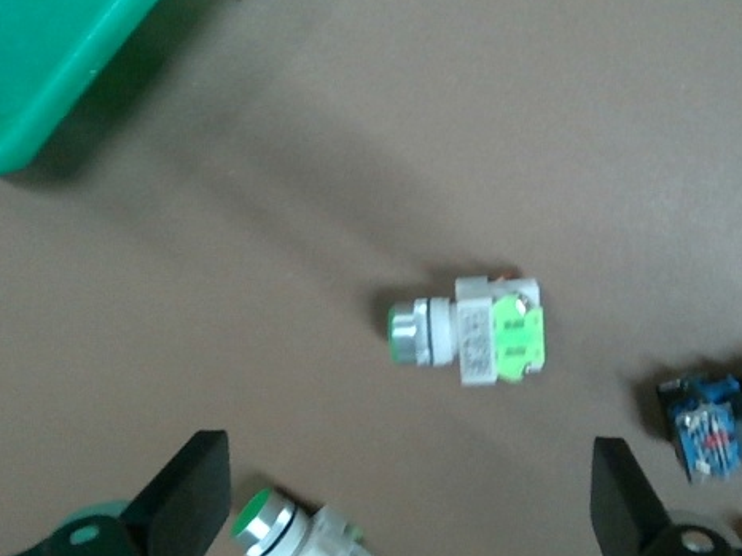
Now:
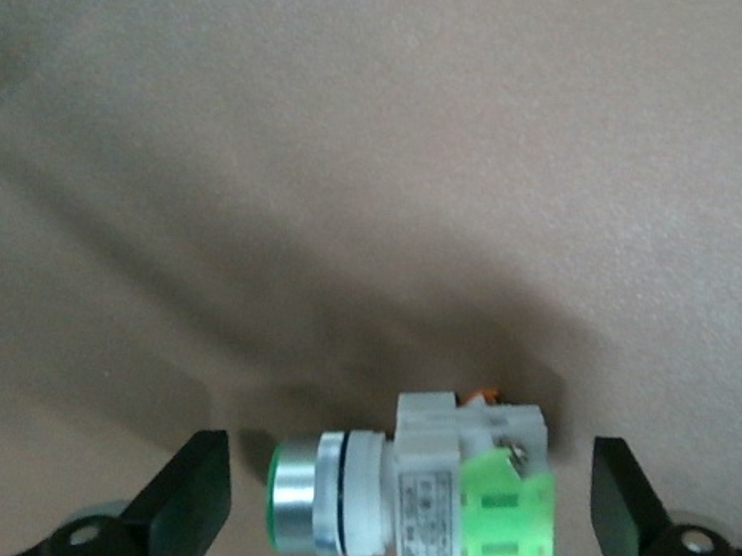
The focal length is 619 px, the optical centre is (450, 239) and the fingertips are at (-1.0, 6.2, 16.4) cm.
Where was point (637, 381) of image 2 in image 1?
[592, 266]
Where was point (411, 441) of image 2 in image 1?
[466, 297]
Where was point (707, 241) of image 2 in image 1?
[627, 182]
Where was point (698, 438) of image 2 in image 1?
[631, 300]
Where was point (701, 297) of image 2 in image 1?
[626, 215]
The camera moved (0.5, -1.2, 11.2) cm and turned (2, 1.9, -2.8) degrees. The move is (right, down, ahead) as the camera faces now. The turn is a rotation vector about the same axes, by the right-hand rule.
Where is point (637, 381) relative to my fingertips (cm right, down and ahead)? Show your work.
Match in image 1: (592, 266)
Lens distortion: small
With the camera's turn undone = (592, 266) rotated by (-2, -1.9, 2.8) degrees = (569, 294)
Shift in y = 294 − 381 = -87 px
Pixels from centre = 294 − 239 = 55 px
Depth = (focal length × move down − pixels from centre × move ahead) / shift = (619 × (-1.2) − 55 × 11.2) / (-87) = (-742.8 − 616) / (-87) = -1358.8 / (-87) = 15.6 cm
Right of the camera = (x − centre x) × depth / focal length = (637 − 450) × 15.6 / 619 = 4.7 cm
Down from the camera = (y − centre y) × depth / focal length = (381 − 239) × 15.6 / 619 = 3.6 cm
Offset = (right, down, depth) − fingertips = (4.7, 3.6, 15.6) − (-1.0, 6.2, 16.4) = (5.7, -2.6, -0.8) cm
Is that point where the fingertips would close? no
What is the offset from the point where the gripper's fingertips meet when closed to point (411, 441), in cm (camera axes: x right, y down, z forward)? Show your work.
Match in image 1: (466, 297)
Lens distortion: small
With the camera's turn undone = (466, 297) rotated by (-2, -1.9, 2.8) degrees = (442, 319)
Shift in y = 319 − 441 = -122 px
Pixels from centre = 319 − 239 = 80 px
Depth = (focal length × move down − pixels from centre × move ahead) / shift = (619 × (-1.2) − 80 × 11.2) / (-122) = (-742.8 − 896) / (-122) = -1638.8 / (-122) = 13.4 cm
Right of the camera = (x − centre x) × depth / focal length = (411 − 450) × 13.4 / 619 = -0.8 cm
Down from the camera = (y − centre y) × depth / focal length = (441 − 239) × 13.4 / 619 = 4.4 cm
Offset = (right, down, depth) − fingertips = (-0.8, 4.4, 13.4) − (-1.0, 6.2, 16.4) = (0.2, -1.8, -3.0) cm
Is that point where the fingertips would close? no
